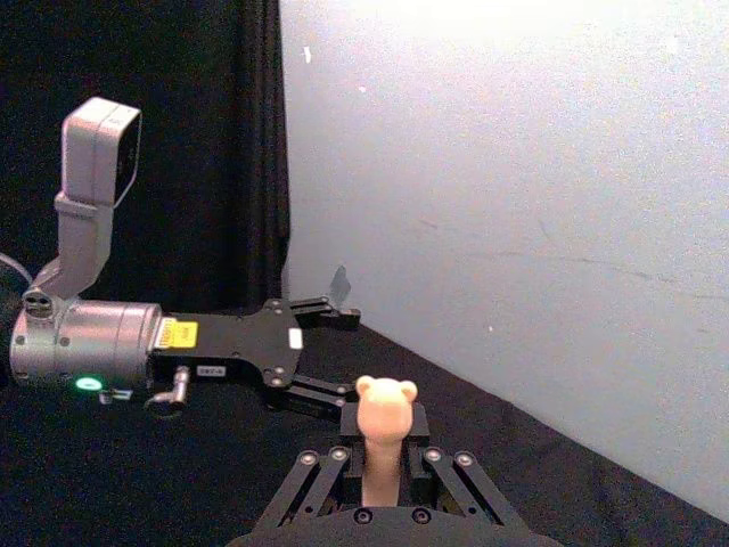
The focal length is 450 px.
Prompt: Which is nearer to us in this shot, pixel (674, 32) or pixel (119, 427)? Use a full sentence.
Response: Pixel (674, 32) and pixel (119, 427) differ in depth, and the closer of them is pixel (674, 32).

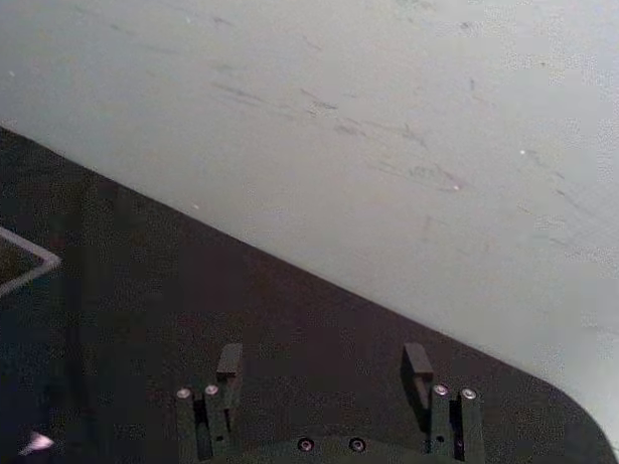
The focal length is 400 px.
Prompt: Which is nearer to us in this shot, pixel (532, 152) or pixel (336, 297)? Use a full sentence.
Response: Pixel (532, 152) and pixel (336, 297) differ in depth, and the closer of them is pixel (532, 152).

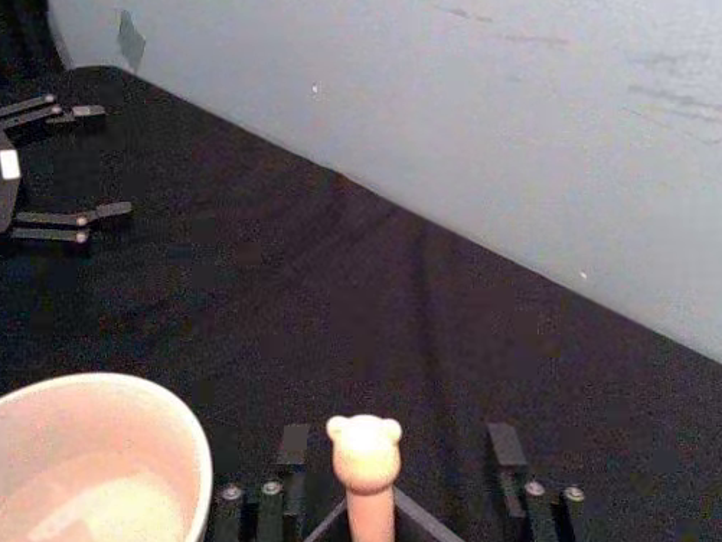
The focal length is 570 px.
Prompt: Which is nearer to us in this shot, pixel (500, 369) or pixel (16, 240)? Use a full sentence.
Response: Pixel (500, 369) and pixel (16, 240) differ in depth, and the closer of them is pixel (16, 240).

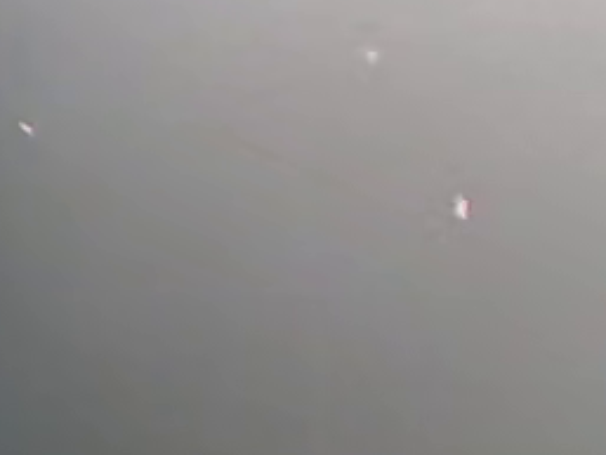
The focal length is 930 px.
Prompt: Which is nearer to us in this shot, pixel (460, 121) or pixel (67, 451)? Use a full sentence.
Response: Pixel (460, 121) and pixel (67, 451) differ in depth, and the closer of them is pixel (460, 121).

